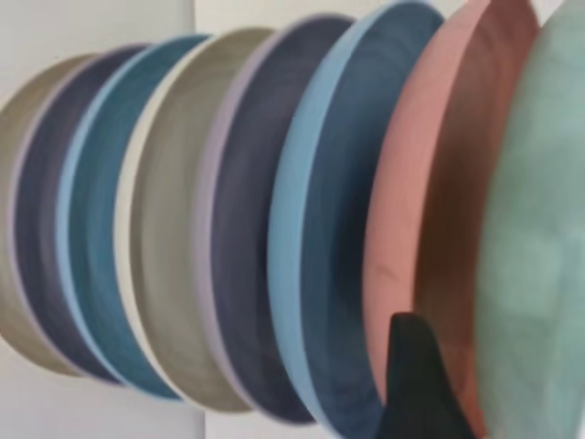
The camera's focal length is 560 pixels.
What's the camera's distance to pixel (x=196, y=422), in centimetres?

47.1 centimetres

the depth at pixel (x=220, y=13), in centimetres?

43.9 centimetres

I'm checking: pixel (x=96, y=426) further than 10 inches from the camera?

yes

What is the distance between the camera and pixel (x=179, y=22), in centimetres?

46.8 centimetres

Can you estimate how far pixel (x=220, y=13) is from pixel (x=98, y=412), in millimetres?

361 millimetres

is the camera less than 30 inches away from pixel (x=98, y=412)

yes

